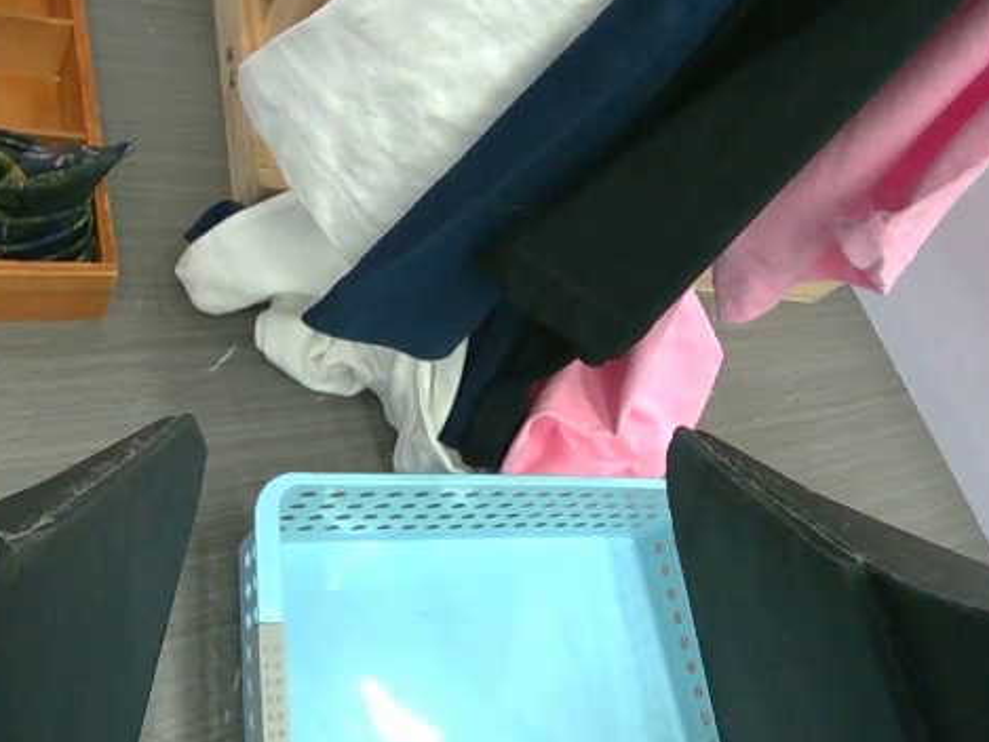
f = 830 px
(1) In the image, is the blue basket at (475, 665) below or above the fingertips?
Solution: below
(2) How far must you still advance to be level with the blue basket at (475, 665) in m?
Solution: about 0.070 metres
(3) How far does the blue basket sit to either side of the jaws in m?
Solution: 0.019 metres right
